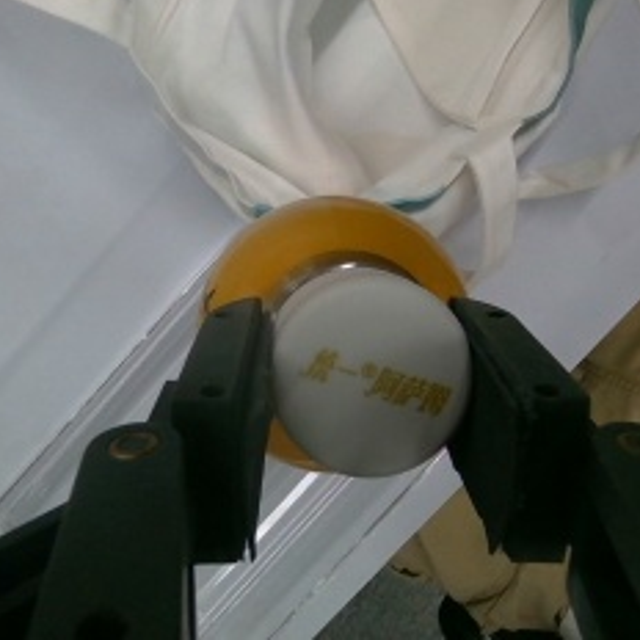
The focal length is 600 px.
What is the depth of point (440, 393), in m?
0.089
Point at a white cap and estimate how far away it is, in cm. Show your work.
Pixel: (368, 335)
Endpoints: (371, 268), (371, 475)
Apparent size = 475 - 268 = 207 px
Physical size: about 3.1 cm
Depth = focal length * physical size / apparent size = 600 * 3.1 / 207 = 9.0 cm
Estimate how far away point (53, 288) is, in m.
0.368
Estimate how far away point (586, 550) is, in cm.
7.1
